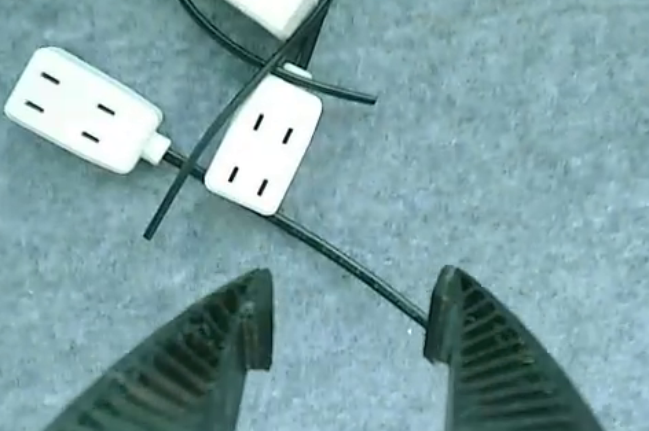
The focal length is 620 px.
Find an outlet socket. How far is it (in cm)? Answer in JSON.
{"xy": [261, 142], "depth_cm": 23.7}
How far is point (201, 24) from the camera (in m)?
0.24
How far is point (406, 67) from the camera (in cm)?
25.5
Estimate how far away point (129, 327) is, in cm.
26.3
